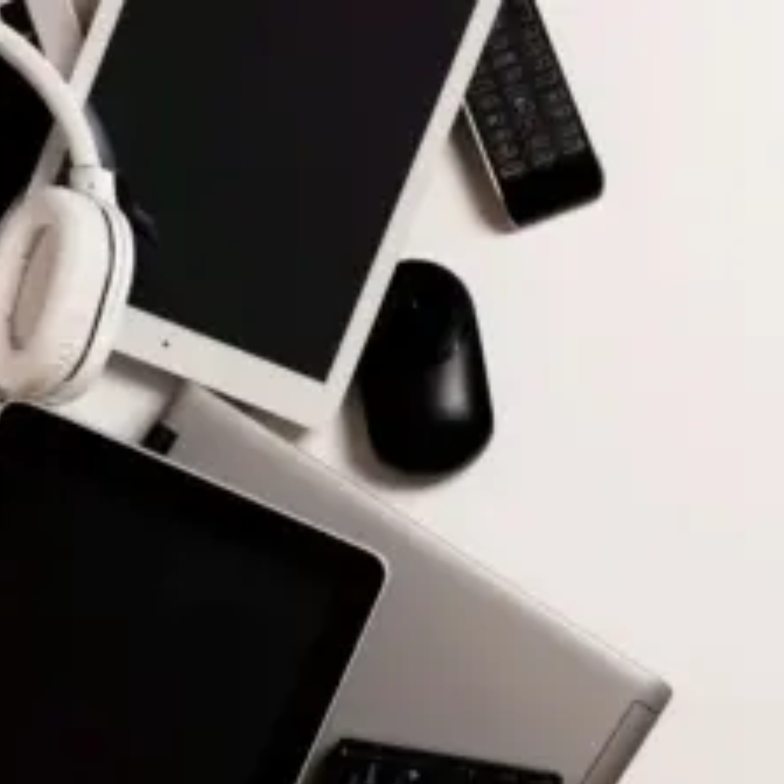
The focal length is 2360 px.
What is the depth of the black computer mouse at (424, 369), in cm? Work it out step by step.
Endpoints: (402, 260), (438, 478)
Actual size: about 8.9 cm
Size in the image = sqrt((438 - 402)^2 + (478 - 260)^2) = 221 px
Depth = focal length * actual size / size in the image = 2360 * 8.9 / 221 = 95.0 cm
